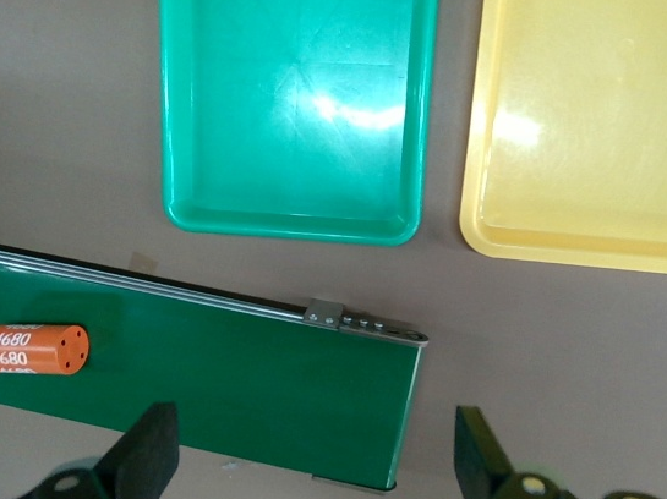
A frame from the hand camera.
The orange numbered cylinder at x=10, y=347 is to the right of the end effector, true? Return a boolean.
false

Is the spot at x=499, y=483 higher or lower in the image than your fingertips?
lower

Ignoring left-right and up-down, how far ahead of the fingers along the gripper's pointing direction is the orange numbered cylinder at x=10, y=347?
26.2 centimetres

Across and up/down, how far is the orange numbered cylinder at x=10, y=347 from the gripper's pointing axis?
left: 29.9 centimetres; down: 6.4 centimetres

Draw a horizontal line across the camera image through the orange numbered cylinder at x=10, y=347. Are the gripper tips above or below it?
below

